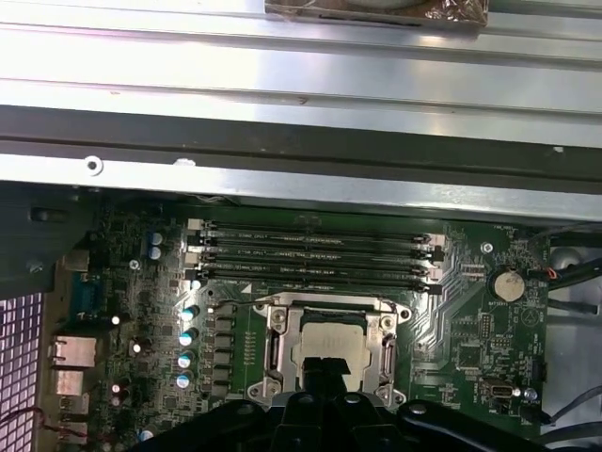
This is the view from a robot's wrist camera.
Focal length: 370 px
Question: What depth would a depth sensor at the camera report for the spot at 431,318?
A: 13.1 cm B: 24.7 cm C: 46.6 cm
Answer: B

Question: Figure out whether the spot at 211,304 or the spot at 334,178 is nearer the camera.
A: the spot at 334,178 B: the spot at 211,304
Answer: A

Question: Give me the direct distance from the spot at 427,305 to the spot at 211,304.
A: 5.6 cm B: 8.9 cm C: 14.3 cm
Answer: C

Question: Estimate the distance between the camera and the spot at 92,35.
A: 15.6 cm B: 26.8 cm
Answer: B

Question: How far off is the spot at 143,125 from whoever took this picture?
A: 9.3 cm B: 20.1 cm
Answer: A

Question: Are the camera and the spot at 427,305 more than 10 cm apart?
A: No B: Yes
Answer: B

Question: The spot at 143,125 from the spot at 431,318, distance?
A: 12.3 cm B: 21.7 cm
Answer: B

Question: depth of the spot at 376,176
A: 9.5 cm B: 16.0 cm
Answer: A

